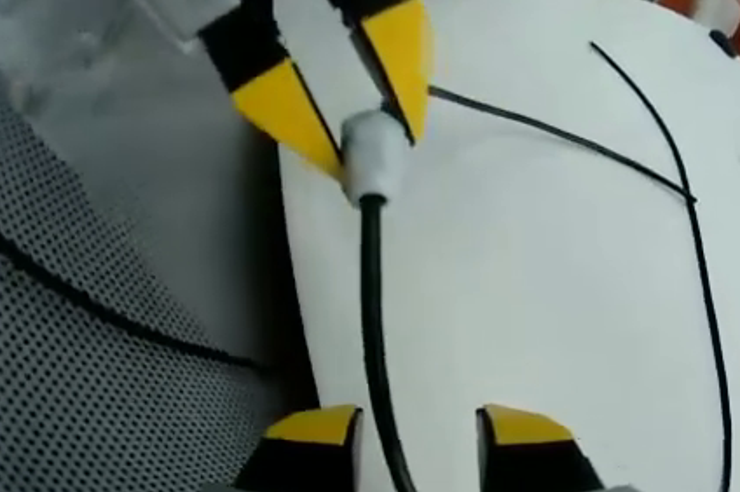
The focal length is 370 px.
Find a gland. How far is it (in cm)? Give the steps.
Location: (372, 154)
Edge pixels: (342, 157), (407, 157)
Size in the image = 407 − 342 = 65 px
True size ≈ 2.0 cm
Depth = focal length × true size / size in the image = 370 × 2.0 / 65 = 11.4 cm
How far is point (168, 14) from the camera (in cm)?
6.9
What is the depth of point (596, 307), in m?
0.223
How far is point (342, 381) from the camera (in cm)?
18.0
